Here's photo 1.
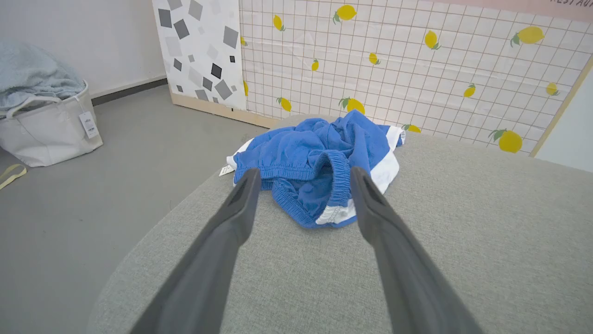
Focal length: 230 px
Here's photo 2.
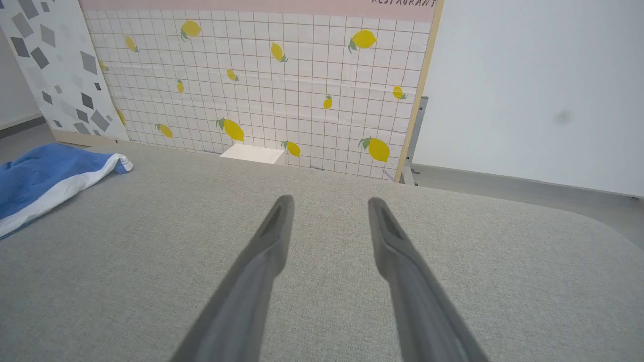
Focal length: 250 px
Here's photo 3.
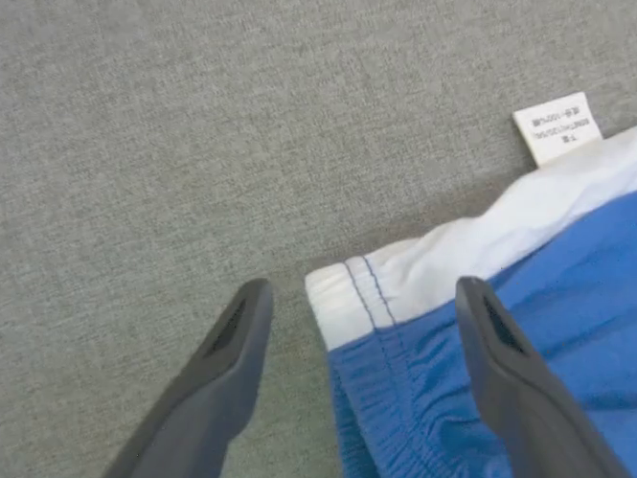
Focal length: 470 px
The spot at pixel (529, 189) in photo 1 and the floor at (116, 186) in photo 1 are 117.4 centimetres apart.
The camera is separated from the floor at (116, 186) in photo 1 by 85.9 centimetres.
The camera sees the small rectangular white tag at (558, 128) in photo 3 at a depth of 14.5 centimetres.
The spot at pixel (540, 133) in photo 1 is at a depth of 76.9 centimetres.
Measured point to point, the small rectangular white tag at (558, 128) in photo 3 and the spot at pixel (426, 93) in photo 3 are 4.4 centimetres apart.
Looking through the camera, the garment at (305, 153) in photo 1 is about 29.6 centimetres away.
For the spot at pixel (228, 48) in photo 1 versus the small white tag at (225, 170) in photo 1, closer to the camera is the small white tag at (225, 170) in photo 1.
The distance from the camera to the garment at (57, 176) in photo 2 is 33.9 centimetres.
